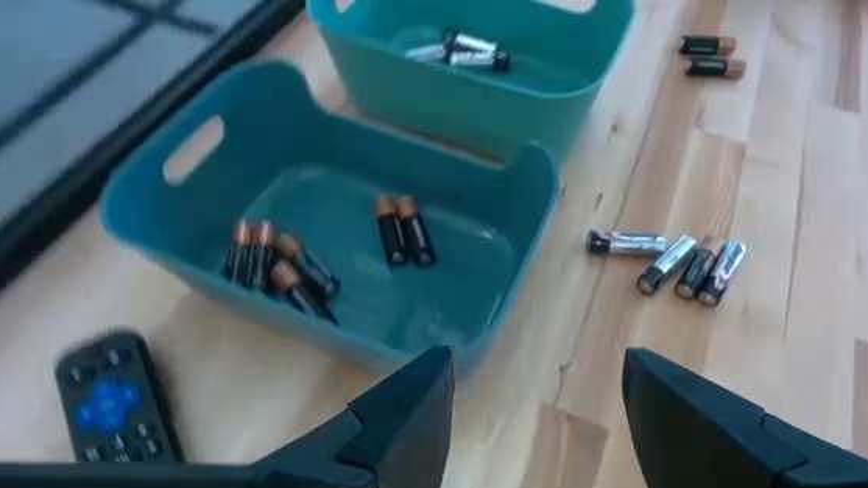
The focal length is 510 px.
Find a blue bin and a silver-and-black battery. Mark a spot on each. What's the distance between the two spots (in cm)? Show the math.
Blue bin: pixel (299, 166), depth ≈ 34.5 cm
Silver-and-black battery: pixel (733, 254), depth ≈ 32.5 cm
Difference across the image ≈ 29.5 cm
Depth difference = 34.5 - 32.5 = 2.0 cm
Total distance = sqrt(difference across the image^2 + depth difference^2) = sqrt(29.5^2 + 2.0^2) = 29.6 cm
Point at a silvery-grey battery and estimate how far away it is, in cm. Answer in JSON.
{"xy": [677, 254], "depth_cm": 32.3}
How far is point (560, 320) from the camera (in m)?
0.31
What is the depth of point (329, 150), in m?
0.34
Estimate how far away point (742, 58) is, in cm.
45.5
